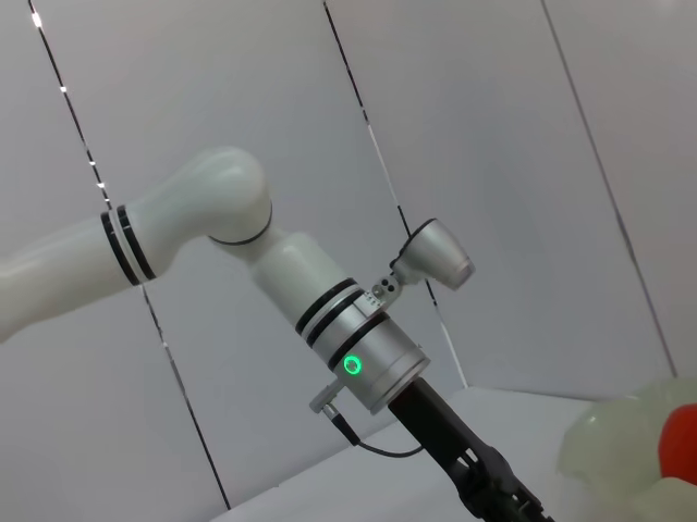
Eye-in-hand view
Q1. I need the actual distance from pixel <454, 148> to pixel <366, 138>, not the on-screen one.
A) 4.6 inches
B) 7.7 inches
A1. B)

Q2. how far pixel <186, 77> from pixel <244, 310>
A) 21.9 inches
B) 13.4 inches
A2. B)

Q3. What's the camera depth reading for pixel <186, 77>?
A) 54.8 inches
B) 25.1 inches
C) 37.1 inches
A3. C)

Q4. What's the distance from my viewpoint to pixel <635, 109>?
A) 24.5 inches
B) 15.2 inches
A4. A)

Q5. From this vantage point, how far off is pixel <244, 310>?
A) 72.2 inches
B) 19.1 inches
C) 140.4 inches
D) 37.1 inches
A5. D)

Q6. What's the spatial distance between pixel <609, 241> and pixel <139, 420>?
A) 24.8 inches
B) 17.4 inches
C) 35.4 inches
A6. A)

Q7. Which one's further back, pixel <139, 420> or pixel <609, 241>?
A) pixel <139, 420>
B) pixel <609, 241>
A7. A)

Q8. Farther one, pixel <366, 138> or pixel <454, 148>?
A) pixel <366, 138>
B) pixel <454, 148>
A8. A)

